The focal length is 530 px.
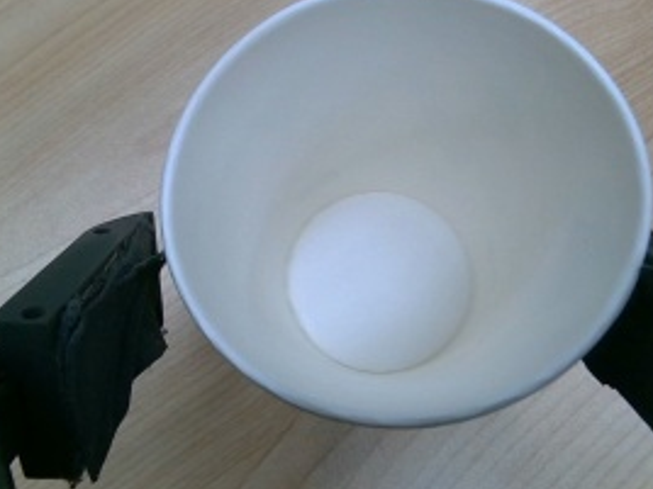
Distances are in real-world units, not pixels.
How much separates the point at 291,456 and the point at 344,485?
0.018 m

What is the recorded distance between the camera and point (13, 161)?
0.153 meters

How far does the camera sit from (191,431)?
0.150m

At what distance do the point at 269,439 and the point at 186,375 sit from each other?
0.098 feet

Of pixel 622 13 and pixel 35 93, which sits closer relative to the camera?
pixel 35 93

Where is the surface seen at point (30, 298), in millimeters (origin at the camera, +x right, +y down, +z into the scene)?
(-38, 7, 66)

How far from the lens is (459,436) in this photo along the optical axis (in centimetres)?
15.9

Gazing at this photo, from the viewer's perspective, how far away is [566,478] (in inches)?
6.37

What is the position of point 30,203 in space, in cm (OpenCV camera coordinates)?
(-8.8, -1.2, 15.2)

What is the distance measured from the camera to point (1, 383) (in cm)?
6.3

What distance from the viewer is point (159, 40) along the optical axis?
0.535ft

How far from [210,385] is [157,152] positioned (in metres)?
0.072

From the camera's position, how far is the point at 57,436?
6.6 cm

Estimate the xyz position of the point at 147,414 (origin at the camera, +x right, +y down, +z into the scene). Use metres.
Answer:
(-0.051, 0.049, 0.149)

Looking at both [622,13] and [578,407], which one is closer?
[578,407]

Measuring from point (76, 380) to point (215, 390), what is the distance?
9.0 centimetres

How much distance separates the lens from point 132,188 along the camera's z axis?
156 mm

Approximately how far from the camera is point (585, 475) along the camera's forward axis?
0.163 m

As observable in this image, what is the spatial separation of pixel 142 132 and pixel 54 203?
0.033 metres

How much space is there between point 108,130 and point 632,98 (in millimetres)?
173

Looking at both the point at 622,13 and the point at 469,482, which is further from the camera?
the point at 622,13
